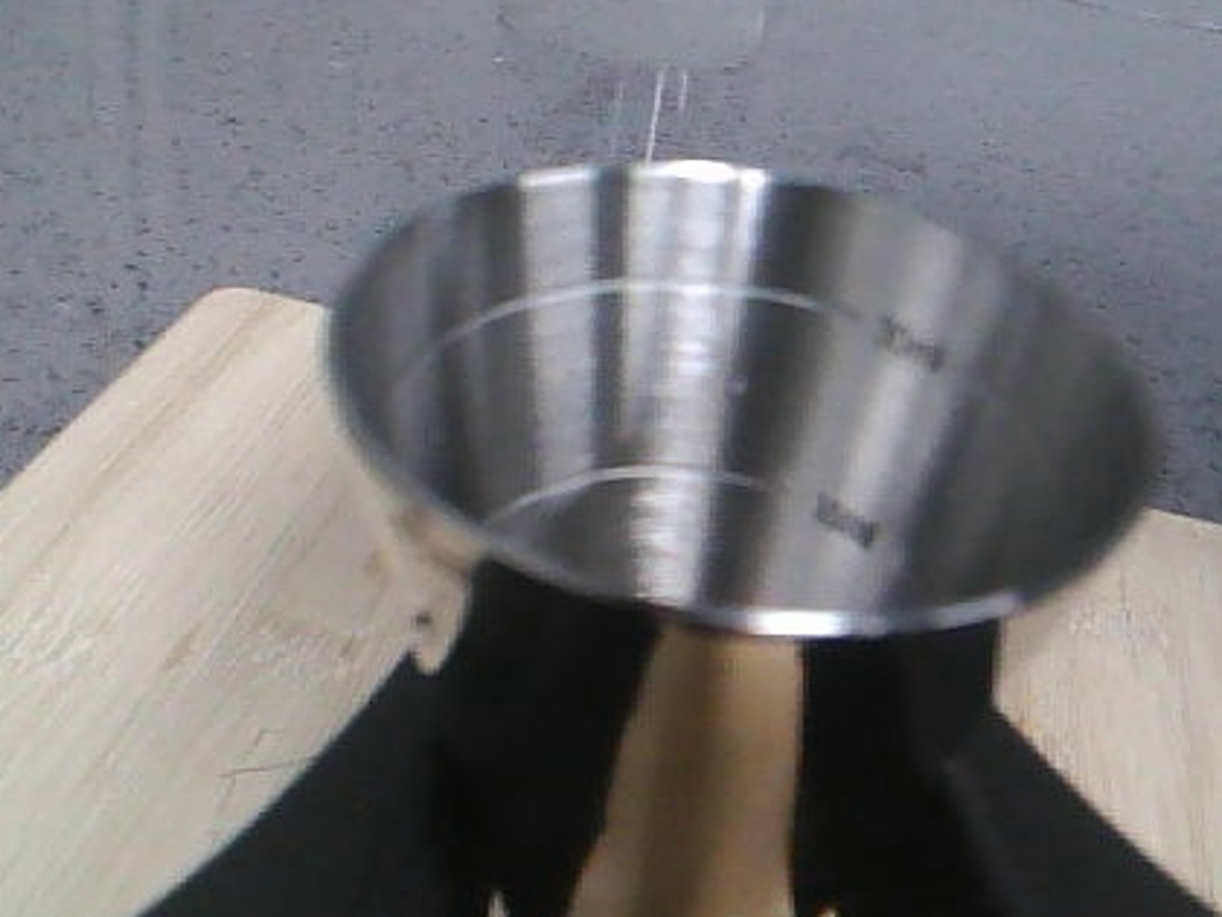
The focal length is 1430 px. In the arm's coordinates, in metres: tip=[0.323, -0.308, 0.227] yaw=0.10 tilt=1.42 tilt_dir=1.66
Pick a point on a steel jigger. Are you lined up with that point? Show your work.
Steel jigger: at (737, 403)
Going straight down, the gripper lands at: (674, 704)
Offset right in the picture ≈ 0.002 m
Offset up in the picture ≈ 0.008 m
Picture right, in the arm's axes = (cos(yaw), sin(yaw)) = (cos(0.10), sin(0.10)) = (0.995, 0.100)
Picture up, in the arm's axes = (-sin(yaw), cos(yaw)) = (-0.100, 0.995)
Move = offset right * picture right + offset up * picture up = 0.002 * (0.995, 0.100) + 0.008 * (-0.100, 0.995) = (0.001, 0.008) m
New position = tip + move = (0.323, -0.308) + (0.001, 0.008) = (0.324, -0.300) m
Distance to move = sqrt(0.001^2 + 0.008^2) = 0.008 m
Lined up (within 0.02 m)? 0.008 < 0.02, so yes
